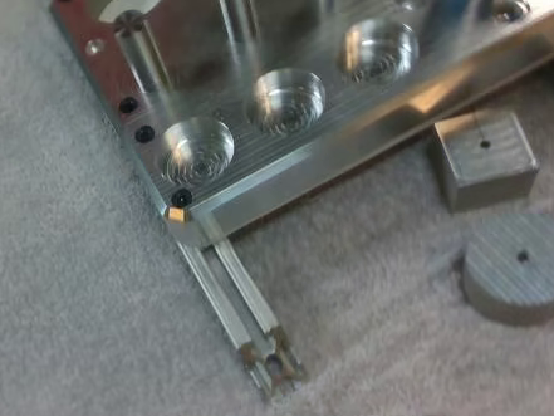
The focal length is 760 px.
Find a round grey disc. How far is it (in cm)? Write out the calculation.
Pixel: (523, 258)
Edge pixels: (521, 214), (521, 324)
Apparent size = 324 - 214 = 110 px
Real size ~ 5.2 cm
Distance = focal length * real size / apparent size = 760 * 5.2 / 110 = 35.9 cm
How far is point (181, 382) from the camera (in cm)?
39.3
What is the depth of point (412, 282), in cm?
38.9
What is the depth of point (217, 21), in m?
0.418
